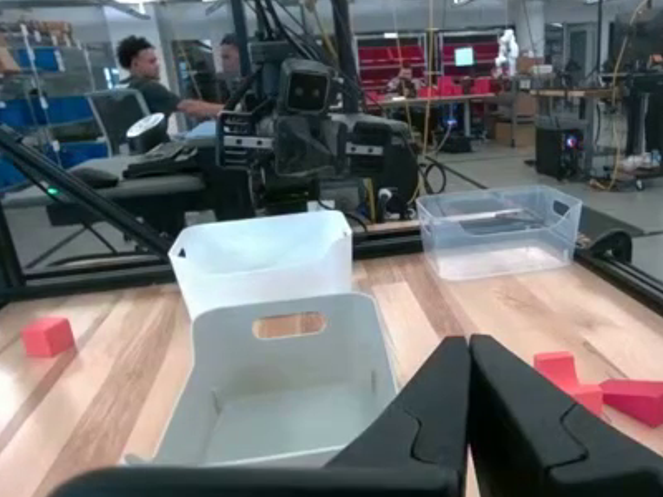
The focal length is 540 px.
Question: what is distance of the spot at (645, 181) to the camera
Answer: 4.420 m

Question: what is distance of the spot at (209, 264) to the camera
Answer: 0.687 m

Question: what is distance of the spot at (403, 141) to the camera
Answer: 0.601 m

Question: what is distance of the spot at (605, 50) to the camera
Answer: 4.304 m

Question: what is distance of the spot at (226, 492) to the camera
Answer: 0.036 m

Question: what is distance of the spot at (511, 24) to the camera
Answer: 4.437 m

